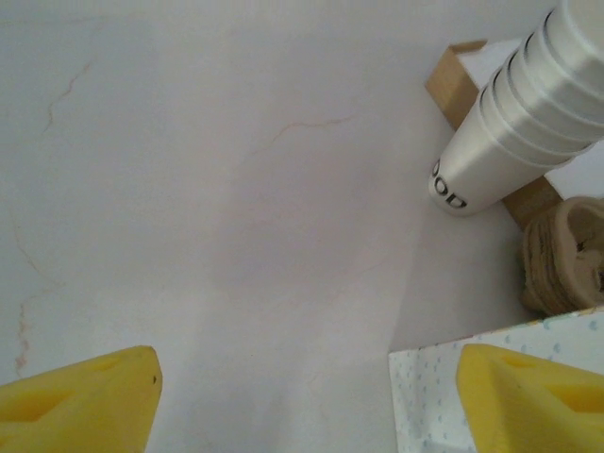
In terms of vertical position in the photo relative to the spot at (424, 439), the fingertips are further up.
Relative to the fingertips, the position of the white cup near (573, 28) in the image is higher.
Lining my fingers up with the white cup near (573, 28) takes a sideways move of 14.8 centimetres right.
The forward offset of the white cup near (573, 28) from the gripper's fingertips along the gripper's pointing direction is 16.5 centimetres.
